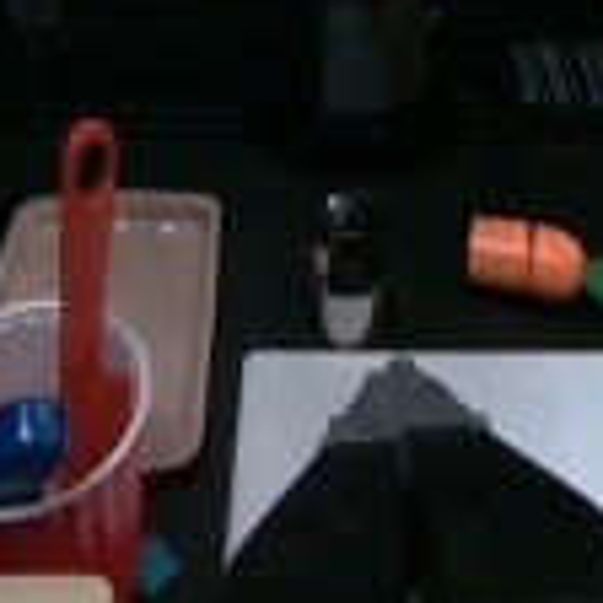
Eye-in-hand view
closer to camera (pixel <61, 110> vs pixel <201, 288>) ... pixel <201, 288>
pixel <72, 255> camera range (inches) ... 12.9
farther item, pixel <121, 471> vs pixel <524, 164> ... pixel <524, 164>
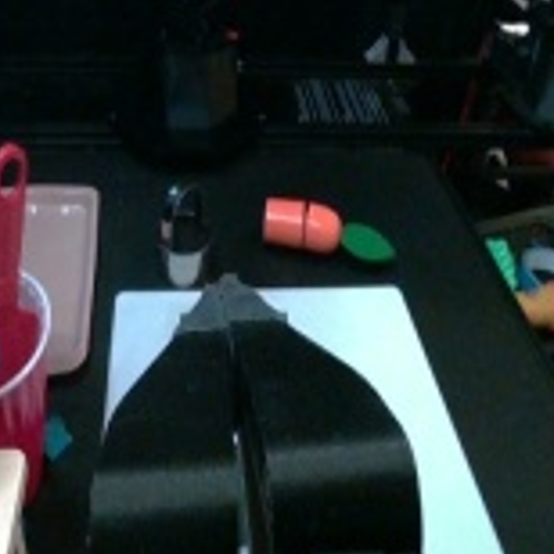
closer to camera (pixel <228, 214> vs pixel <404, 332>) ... pixel <404, 332>
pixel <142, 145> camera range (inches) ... 24.4
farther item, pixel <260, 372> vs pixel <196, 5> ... pixel <196, 5>
